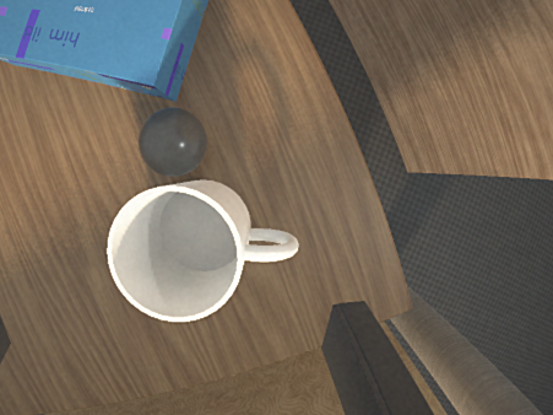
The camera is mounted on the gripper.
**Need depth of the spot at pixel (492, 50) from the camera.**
Roughly 51.7 centimetres from the viewpoint.

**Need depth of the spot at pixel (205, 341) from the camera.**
Roughly 33.9 centimetres from the viewpoint.

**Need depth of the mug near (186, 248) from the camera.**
Roughly 32.5 centimetres from the viewpoint.

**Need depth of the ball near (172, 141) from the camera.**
Roughly 26.4 centimetres from the viewpoint.

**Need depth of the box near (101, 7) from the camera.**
Roughly 23.8 centimetres from the viewpoint.

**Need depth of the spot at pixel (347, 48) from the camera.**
Roughly 113.9 centimetres from the viewpoint.

